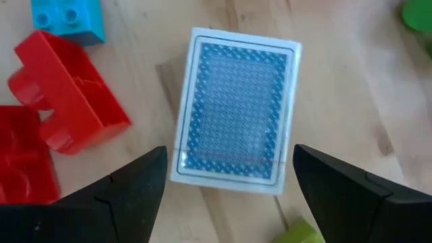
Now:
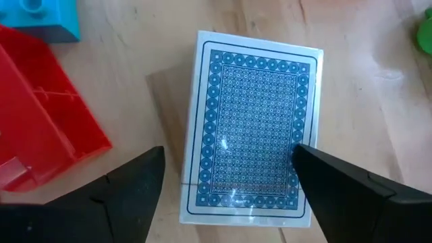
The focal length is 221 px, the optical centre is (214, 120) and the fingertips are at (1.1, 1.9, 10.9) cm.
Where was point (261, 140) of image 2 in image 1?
[241, 118]
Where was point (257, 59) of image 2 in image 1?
[240, 50]
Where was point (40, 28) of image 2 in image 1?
[76, 34]
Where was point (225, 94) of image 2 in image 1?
[212, 79]
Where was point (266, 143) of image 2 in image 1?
[246, 121]
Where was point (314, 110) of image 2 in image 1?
[290, 94]
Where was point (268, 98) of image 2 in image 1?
[248, 83]
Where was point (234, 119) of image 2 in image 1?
[219, 100]
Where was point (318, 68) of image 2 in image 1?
[294, 58]
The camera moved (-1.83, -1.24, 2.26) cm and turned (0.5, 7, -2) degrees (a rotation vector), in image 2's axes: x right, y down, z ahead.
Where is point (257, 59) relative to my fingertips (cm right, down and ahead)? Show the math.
In image 1: (240, 50)
Lens distortion: small
Corrected for the turn = (240, 50) rotated by (-0.5, -7, 2) degrees = (215, 53)
Disparity in x = 215 - 257 = -42 px
Pixels from centre = 215 - 214 = 1 px
Depth = (focal length × move right - pixels from centre × move ahead) / disparity = (221 × (-1.83) - 1 × 2.26) / (-42) = (-404.43 - 2.26) / (-42) = -406.69 / (-42) = 9.7 cm
Right of the camera = (x - centre x) × depth / focal length = (257 - 214) × 9.7 / 221 = 1.9 cm
Down from the camera = (y - centre y) × depth / focal length = (59 - 120) × 9.7 / 221 = -2.7 cm
Offset = (right, down, depth) - fingertips = (1.9, -2.7, 9.7) - (1.1, 1.9, 10.9) = (0.8, -4.6, -1.2) cm
Between the fingers? no
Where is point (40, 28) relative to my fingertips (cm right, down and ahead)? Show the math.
In image 1: (76, 34)
Lens distortion: small
Corrected for the turn = (76, 34) rotated by (-0.5, -7, 2) degrees = (39, 23)
Disparity in y = 23 - 28 = -5 px, too small to triangulate
Depth by eye ≈ 9.4 cm
Right of the camera = (x - centre x) × depth / focal length = (40 - 214) × 9.4 / 221 = -7.4 cm
Down from the camera = (y - centre y) × depth / focal length = (28 - 120) × 9.4 / 221 = -3.9 cm
Offset = (right, down, depth) - fingertips = (-7.4, -3.9, 9.4) - (1.1, 1.9, 10.9) = (-8.5, -5.8, -1.5) cm
Between the fingers? no
